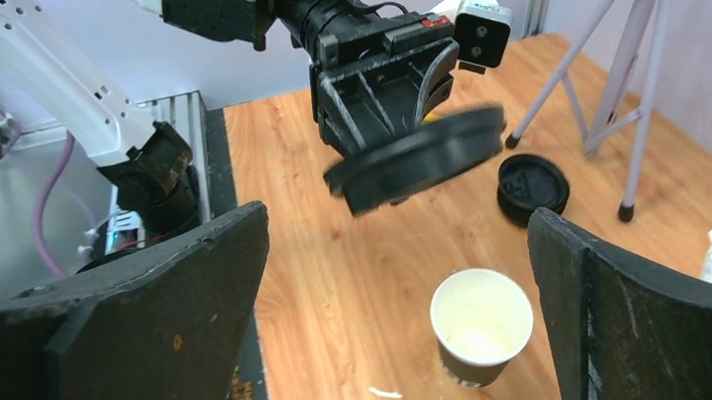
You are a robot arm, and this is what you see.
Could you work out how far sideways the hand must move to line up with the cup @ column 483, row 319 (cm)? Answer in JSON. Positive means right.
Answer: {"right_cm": 7.2}
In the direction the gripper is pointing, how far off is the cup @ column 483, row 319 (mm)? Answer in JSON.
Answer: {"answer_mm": 68}
